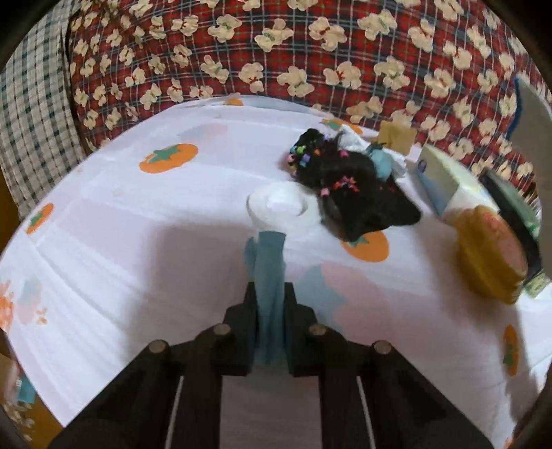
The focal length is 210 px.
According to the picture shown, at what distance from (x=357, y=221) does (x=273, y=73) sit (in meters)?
0.39

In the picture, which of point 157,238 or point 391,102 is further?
point 391,102

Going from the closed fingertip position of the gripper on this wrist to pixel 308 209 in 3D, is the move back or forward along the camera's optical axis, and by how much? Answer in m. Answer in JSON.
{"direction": "forward", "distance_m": 0.051}

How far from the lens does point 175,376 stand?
2.45 inches

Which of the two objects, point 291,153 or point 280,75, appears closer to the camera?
point 291,153

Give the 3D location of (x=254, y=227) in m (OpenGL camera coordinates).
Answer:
(-0.013, 0.007, -0.169)

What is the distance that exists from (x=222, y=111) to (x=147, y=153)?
0.22 metres

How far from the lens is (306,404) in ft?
0.28

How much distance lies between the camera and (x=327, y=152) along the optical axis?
172mm

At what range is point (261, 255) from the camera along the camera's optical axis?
0.11 metres

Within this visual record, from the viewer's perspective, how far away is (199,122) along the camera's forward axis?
0.34 meters

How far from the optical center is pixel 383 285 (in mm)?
138

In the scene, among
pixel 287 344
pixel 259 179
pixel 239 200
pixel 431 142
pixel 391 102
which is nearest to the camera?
pixel 287 344

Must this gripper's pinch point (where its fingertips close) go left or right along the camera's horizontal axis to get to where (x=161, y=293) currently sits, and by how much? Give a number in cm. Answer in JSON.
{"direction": "left", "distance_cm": 7.2}

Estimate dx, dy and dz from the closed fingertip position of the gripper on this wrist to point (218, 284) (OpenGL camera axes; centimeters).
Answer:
(-3.3, 0.3, -0.3)

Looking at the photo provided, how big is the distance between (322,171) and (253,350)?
0.457 ft

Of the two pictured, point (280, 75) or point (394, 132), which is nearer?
point (394, 132)

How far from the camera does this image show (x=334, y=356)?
62mm

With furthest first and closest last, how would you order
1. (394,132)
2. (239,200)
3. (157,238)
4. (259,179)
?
1. (394,132)
2. (259,179)
3. (239,200)
4. (157,238)

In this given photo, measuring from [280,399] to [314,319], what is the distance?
0.172ft

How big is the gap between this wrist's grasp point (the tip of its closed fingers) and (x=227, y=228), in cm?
6.5

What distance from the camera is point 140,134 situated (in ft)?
1.02

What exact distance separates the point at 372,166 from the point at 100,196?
29.2cm

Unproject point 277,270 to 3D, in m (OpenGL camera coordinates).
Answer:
(0.004, -0.017, -0.106)

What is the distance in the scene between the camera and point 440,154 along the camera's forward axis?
0.21m

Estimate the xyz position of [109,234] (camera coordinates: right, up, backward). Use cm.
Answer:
(-14.8, 0.2, -15.3)

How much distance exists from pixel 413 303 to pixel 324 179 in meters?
0.12
